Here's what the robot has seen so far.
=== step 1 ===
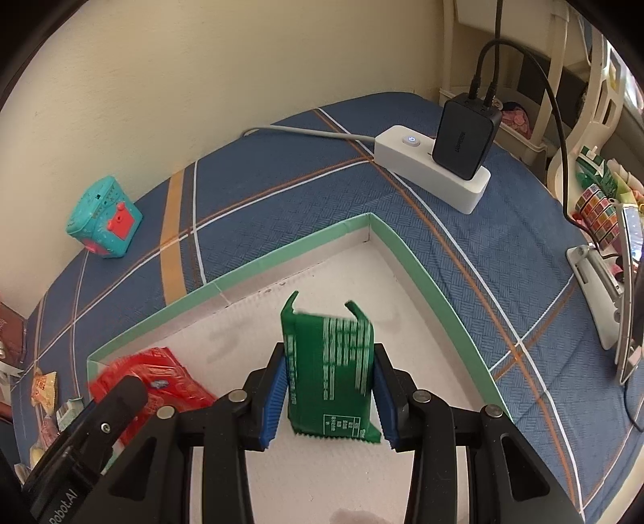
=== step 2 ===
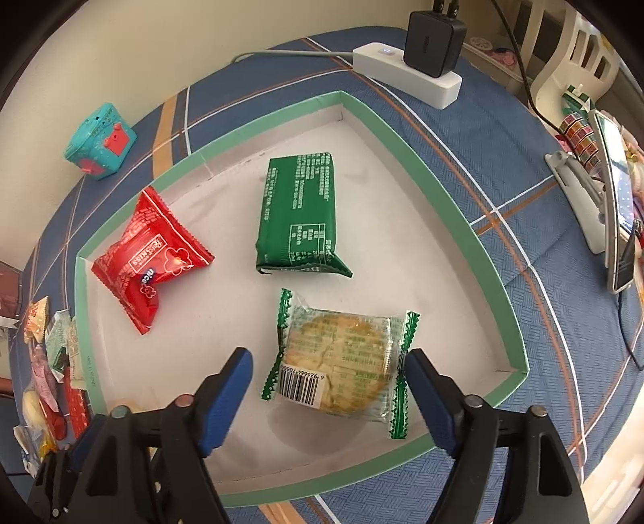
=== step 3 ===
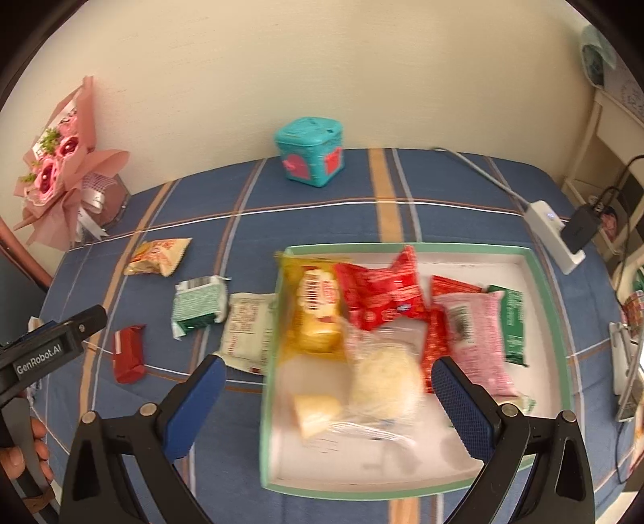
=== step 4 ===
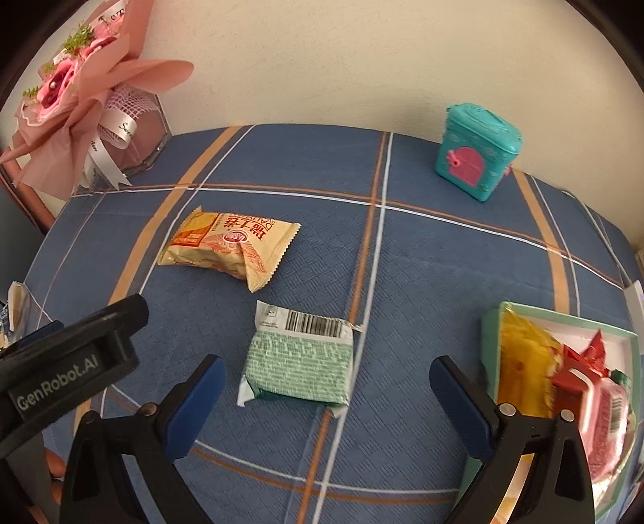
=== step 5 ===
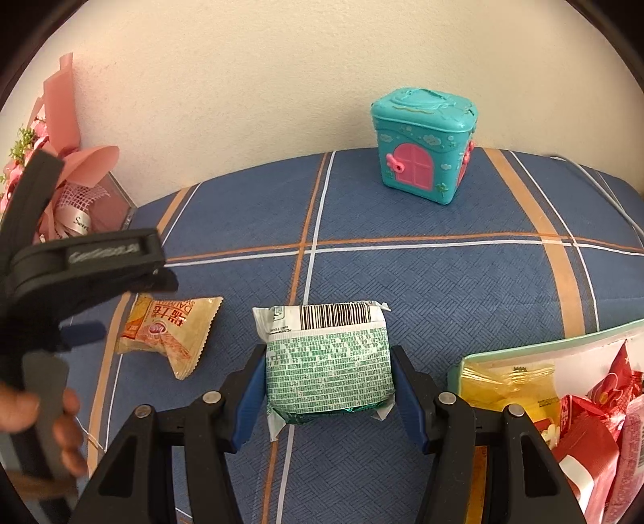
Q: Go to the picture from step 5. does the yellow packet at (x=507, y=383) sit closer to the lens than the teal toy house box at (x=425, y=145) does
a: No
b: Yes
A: b
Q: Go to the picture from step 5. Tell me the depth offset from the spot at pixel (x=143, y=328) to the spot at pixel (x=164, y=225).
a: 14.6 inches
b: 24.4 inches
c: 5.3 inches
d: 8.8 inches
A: c
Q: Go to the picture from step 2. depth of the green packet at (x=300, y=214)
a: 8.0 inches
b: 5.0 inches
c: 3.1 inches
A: b
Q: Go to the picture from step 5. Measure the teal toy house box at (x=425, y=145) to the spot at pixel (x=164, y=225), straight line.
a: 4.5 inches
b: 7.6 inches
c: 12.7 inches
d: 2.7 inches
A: c
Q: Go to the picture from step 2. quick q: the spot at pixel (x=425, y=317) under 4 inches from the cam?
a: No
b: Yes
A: a
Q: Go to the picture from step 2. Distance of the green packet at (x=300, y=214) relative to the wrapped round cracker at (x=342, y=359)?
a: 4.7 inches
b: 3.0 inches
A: b
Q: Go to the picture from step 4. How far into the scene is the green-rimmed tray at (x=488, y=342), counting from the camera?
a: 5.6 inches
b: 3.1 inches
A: a
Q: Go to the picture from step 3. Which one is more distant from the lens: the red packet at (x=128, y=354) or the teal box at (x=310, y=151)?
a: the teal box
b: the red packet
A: a
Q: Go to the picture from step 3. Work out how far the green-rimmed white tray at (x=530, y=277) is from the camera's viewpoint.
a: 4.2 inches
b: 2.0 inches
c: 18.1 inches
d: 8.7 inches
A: d
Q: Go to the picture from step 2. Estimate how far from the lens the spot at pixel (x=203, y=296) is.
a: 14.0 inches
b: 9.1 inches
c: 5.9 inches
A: c
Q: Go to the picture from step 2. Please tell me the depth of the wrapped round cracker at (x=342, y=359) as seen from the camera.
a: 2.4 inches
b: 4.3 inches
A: b
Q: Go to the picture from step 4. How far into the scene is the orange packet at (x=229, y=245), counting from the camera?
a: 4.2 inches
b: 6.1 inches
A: b
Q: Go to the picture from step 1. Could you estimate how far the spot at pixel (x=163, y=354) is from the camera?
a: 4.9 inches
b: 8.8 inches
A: a
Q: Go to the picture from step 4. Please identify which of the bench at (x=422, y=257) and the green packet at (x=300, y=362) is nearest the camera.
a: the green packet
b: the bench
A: a
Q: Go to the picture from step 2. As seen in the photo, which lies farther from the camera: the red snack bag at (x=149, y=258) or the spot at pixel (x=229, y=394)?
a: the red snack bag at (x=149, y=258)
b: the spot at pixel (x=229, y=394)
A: a
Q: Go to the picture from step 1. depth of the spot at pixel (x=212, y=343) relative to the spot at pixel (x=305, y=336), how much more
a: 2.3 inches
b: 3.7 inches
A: a
